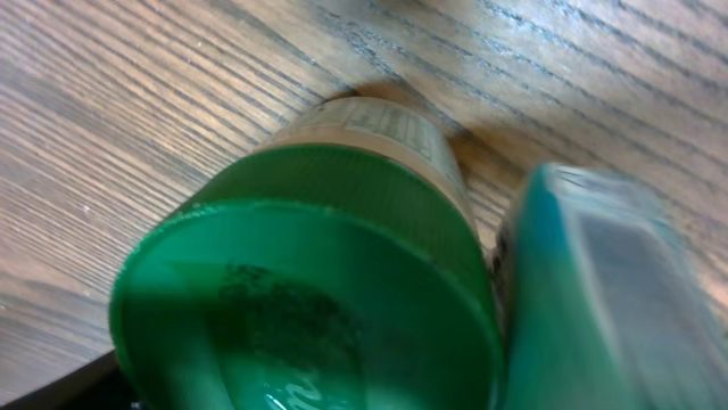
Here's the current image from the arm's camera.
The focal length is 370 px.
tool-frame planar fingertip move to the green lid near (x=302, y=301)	Left by 0.8 cm, up by 3.7 cm
